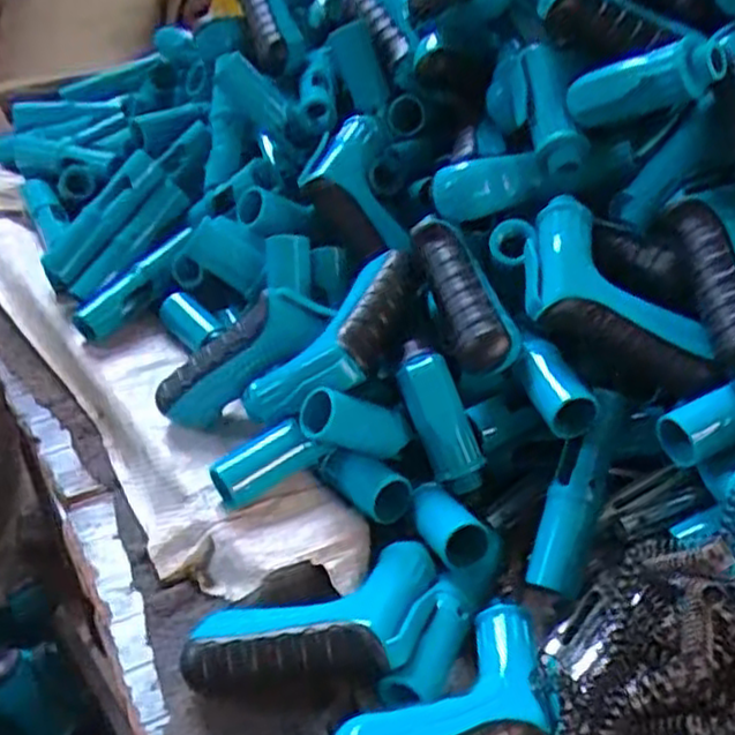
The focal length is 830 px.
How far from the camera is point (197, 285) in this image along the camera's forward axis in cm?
63.6

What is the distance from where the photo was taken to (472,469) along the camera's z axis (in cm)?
48.4

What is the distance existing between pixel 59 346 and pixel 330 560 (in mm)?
331

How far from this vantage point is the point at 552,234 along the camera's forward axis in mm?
488

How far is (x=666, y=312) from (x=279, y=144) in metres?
0.348

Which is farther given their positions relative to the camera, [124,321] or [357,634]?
[124,321]

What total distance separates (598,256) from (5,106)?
2.402 feet

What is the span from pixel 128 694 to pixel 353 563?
13.6 centimetres

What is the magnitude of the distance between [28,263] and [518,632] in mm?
551

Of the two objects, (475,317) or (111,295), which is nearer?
(475,317)

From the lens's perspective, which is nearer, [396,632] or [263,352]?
[396,632]

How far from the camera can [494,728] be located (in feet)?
1.255

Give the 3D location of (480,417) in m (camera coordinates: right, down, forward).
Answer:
(0.070, 0.031, 0.508)

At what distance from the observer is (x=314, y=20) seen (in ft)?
2.587

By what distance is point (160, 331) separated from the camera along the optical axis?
0.637 metres

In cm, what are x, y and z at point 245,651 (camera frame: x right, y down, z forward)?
(-6.1, 14.3, 41.2)

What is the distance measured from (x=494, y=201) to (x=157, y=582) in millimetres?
310

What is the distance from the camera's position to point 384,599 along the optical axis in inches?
16.87

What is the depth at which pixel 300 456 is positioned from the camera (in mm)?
497

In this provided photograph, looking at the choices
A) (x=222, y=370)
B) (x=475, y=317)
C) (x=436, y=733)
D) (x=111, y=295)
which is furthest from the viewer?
(x=111, y=295)

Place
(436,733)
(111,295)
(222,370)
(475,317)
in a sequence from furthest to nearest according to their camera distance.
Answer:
(111,295) → (222,370) → (475,317) → (436,733)

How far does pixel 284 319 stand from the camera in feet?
1.746

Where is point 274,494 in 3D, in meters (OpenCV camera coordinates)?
(-0.056, 0.076, 0.493)
